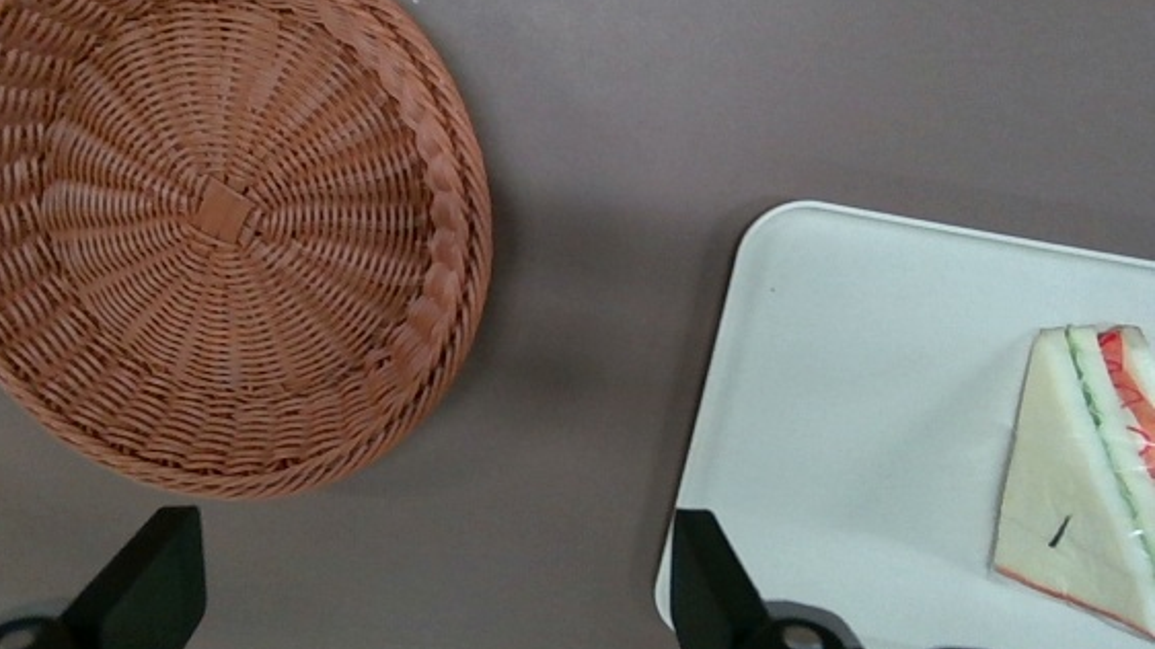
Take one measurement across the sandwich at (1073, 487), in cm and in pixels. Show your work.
Physical span ≈ 13.4 cm
Opposite edges: (1073, 327), (1073, 602)
Span in the image = 602 - 327 = 275 px
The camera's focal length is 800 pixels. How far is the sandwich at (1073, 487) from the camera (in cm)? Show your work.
Depth = focal length · physical span / span in the image = 800 · 13.4 / 275 = 39.0 cm
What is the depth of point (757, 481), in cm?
44.5
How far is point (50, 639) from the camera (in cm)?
10.4
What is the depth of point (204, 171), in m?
0.424
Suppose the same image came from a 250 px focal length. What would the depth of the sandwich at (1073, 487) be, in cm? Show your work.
Depth = focal length · physical span / span in the image = 250 · 13.4 / 275 = 12.2 cm
